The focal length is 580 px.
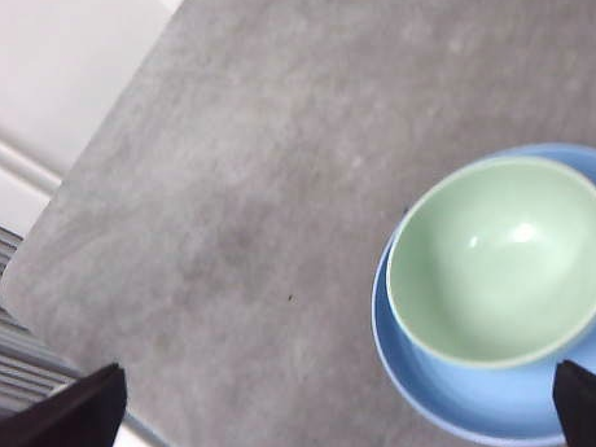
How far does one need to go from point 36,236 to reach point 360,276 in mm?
523

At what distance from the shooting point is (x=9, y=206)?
146.0cm

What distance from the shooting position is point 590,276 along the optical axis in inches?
12.95

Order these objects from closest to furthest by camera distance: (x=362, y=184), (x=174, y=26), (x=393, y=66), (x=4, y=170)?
(x=362, y=184)
(x=393, y=66)
(x=174, y=26)
(x=4, y=170)

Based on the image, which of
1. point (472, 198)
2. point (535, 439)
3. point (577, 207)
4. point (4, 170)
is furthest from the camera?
point (4, 170)

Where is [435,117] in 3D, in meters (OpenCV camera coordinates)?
(0.117, -0.090, 0.491)

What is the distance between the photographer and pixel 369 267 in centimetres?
45.6

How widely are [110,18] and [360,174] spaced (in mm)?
1191

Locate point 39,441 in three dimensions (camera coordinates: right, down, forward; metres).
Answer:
(-0.041, 0.035, 0.095)

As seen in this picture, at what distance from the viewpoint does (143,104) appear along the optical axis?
811mm

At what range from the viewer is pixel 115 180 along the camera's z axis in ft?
2.473

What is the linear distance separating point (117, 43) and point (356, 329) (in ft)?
4.259

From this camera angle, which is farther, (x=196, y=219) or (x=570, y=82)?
(x=196, y=219)

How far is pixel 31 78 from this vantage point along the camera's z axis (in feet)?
4.612

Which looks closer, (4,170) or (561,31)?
(561,31)

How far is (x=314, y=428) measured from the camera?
1.368ft

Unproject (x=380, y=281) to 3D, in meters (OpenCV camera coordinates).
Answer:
(0.060, 0.042, 0.419)

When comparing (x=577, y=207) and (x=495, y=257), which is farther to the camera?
(x=495, y=257)

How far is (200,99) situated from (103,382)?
649 millimetres

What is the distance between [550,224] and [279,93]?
0.354 meters

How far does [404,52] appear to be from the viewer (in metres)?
0.554

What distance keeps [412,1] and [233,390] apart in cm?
40.8

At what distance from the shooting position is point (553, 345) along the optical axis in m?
0.292
